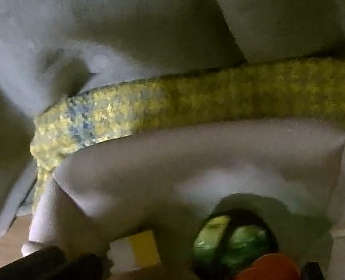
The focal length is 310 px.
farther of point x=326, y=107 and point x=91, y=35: point x=326, y=107
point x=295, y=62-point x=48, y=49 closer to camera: point x=48, y=49
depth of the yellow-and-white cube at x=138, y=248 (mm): 231
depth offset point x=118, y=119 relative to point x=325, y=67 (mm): 83
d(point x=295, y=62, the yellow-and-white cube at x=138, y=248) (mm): 208
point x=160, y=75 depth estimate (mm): 315
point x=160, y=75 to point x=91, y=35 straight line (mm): 114
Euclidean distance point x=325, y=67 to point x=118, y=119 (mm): 210
